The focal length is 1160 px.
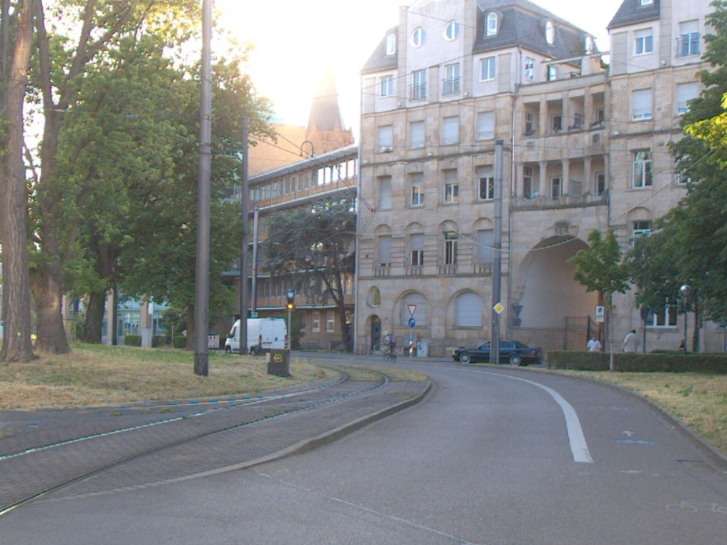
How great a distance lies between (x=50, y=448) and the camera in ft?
50.6

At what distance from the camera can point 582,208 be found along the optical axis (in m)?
75.5

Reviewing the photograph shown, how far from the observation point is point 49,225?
1375 inches

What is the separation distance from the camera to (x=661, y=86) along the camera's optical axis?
236 ft

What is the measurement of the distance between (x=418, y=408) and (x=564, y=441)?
8204 mm

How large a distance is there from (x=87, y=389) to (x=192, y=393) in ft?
8.68

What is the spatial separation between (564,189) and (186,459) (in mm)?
64701

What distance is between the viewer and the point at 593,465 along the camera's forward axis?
15.7 meters

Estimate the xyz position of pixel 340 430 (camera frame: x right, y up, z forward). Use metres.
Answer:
(-0.37, -2.41, 18.43)

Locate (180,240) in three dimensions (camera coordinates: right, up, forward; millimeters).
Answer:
(-9115, 1522, 57275)

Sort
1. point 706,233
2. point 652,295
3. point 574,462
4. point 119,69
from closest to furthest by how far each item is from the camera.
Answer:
1. point 574,462
2. point 119,69
3. point 706,233
4. point 652,295

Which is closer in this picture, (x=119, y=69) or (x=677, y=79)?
(x=119, y=69)

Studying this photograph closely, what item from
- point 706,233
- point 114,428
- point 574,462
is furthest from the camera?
point 706,233

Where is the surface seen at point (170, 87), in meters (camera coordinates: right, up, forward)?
(-6.28, 5.73, 37.46)

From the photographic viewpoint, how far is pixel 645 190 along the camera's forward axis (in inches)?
2838

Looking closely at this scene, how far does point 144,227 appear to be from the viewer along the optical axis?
5716 cm

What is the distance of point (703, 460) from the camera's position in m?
16.9

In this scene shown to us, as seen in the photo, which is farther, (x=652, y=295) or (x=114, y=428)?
(x=652, y=295)

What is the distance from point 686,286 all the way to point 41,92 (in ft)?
92.6

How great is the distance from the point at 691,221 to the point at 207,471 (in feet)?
104

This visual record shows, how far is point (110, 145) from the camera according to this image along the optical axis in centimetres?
3406

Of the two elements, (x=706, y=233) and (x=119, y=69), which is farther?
(x=706, y=233)

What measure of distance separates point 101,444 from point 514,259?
6371cm
